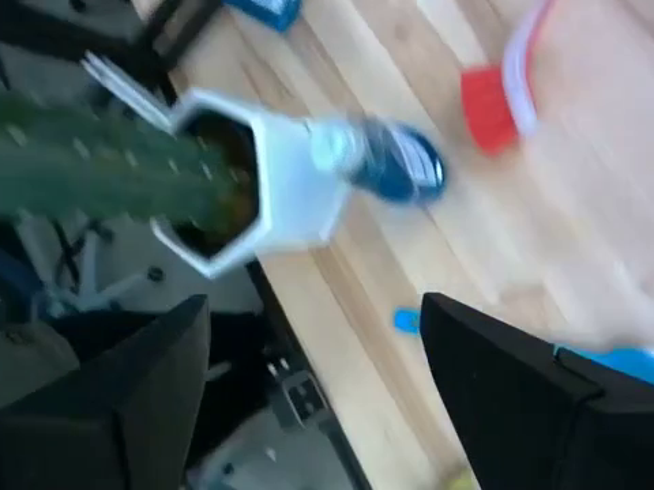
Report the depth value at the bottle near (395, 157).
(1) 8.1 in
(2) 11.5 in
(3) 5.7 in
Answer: 2
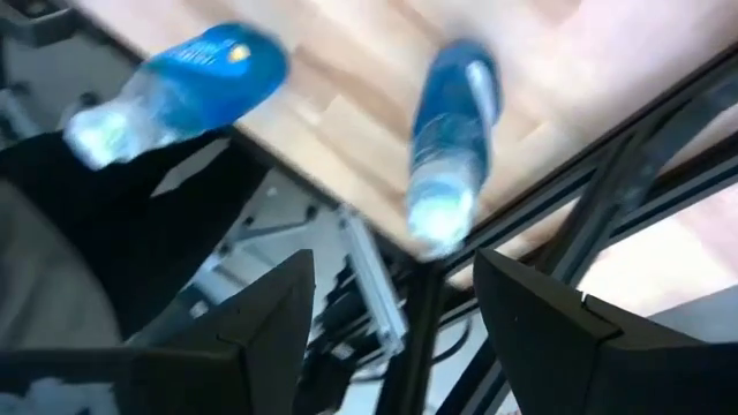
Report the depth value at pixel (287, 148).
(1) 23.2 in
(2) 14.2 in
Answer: 2
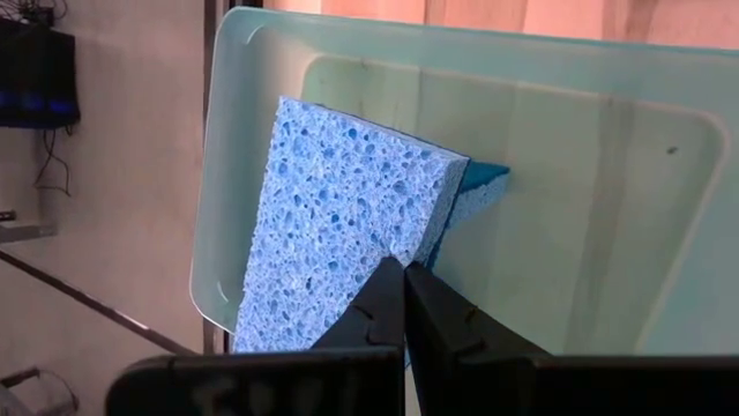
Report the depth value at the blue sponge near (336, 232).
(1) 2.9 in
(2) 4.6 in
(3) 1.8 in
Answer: 2
